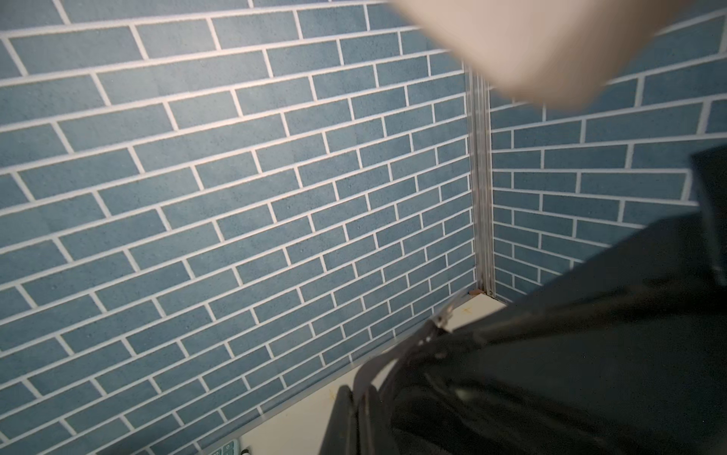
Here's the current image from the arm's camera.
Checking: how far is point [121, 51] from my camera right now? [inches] Around 12.9 in.
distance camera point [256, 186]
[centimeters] It's about 42.9 cm away.
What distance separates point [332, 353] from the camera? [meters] 0.586 m or so.
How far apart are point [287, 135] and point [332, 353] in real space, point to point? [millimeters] Best guess: 441 mm.
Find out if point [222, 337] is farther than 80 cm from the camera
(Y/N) N
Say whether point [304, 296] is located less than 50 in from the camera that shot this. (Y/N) Y
